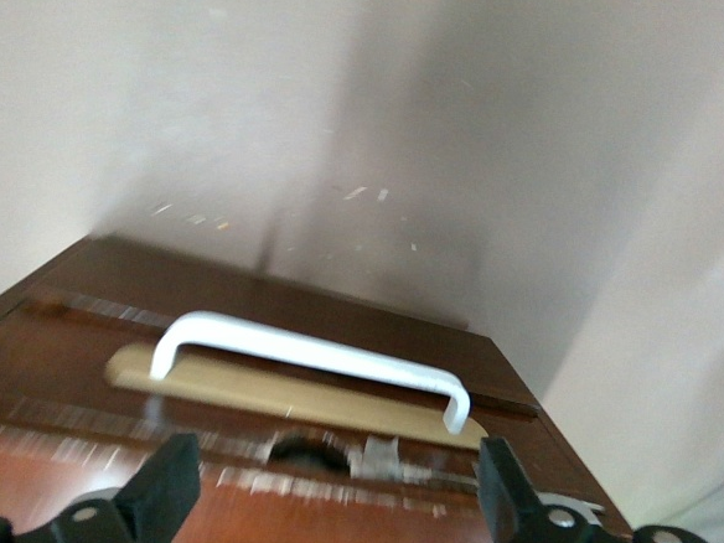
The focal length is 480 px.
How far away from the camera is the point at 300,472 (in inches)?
8.01

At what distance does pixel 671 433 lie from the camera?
0.500m

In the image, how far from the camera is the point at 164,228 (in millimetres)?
360

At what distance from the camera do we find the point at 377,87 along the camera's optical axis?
1.128ft

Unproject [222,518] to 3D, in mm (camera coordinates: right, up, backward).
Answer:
(-59, -104, -198)

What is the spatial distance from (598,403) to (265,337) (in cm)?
38.6

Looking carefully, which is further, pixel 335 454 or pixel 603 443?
pixel 603 443

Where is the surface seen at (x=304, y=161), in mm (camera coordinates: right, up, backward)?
(-43, 81, -356)

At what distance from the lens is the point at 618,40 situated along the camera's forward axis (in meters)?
0.353

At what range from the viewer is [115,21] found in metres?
0.310

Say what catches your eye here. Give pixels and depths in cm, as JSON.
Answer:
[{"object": "white bar handle", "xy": [311, 355], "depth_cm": 23.1}, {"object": "drawer", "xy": [280, 391], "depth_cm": 23.7}]

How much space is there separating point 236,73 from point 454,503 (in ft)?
0.970

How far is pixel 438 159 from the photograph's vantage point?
1.206 ft

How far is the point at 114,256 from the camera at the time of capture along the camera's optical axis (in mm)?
331

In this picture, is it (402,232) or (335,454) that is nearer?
(335,454)

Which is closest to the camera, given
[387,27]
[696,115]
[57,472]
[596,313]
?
[57,472]

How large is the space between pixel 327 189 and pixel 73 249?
0.184 meters

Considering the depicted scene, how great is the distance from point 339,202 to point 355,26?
0.398ft
